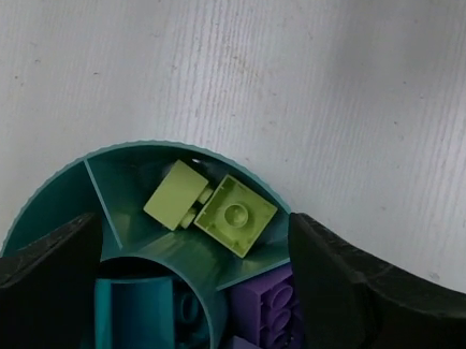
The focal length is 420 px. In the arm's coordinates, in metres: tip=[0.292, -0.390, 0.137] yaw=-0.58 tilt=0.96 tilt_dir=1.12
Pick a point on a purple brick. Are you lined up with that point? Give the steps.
Purple brick: at (265, 309)
Going straight down, the gripper lands at: (224, 214)
Offset right in the picture ≈ 0.023 m
Offset up in the picture ≈ -0.041 m
Picture right, in the arm's axes = (cos(yaw), sin(yaw)) = (cos(-0.58), sin(-0.58)) = (0.836, -0.548)
Picture up, in the arm's axes = (-sin(yaw), cos(yaw)) = (0.548, 0.836)
Move = offset right · picture right + offset up · picture up = 0.023 · (0.836, -0.548) + (-0.041) · (0.548, 0.836) = (-0.003, -0.047) m
Target = tip + move = (0.292, -0.390) + (-0.003, -0.047) = (0.289, -0.437) m
Length of the move = √((-0.003)² + (-0.047)²) = 0.047 m
Lined up (within 0.02 m)? 0.047 ≥ 0.02, so no
